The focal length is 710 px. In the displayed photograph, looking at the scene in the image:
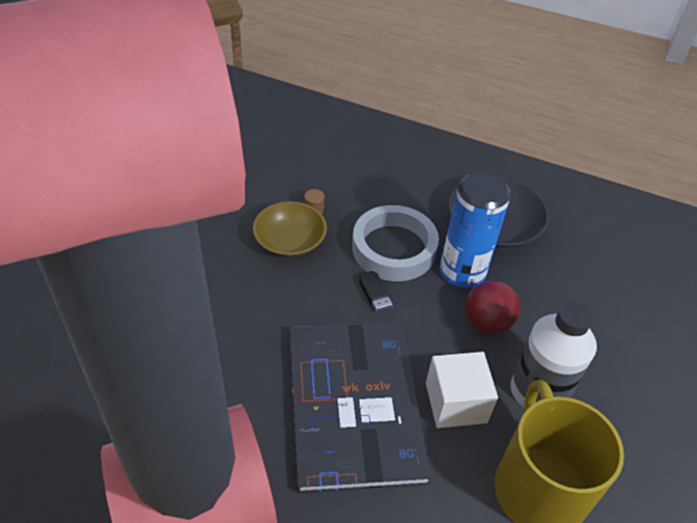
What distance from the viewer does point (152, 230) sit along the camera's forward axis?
26.9cm

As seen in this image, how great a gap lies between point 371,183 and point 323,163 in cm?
7.3

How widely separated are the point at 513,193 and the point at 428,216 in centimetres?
11.1

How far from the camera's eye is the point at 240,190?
25.8 cm

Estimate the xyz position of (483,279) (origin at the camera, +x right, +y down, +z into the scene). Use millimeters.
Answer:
(153, 20, 803)

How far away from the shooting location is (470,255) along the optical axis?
756 millimetres

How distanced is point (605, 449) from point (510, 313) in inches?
6.70

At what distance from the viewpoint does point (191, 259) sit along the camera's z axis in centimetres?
30.3

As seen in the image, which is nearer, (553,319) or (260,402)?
(553,319)

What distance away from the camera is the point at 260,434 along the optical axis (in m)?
0.67

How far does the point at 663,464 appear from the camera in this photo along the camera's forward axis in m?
0.67

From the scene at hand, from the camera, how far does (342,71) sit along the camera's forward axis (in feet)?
8.81

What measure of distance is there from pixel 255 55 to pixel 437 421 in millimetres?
2302

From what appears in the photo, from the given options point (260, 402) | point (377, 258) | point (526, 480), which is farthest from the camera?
point (377, 258)

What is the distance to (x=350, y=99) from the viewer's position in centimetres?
257.2

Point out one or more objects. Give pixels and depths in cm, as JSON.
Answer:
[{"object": "block", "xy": [461, 389], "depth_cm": 65.7}, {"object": "bowl", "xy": [289, 228], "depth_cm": 84.5}, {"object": "cylinder", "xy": [315, 199], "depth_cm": 85.0}, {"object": "mug", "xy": [561, 456], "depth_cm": 66.7}]

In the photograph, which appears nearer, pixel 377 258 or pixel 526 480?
pixel 526 480

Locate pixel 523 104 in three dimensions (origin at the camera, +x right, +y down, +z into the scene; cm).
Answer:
(64.0, -57.6, 260.1)
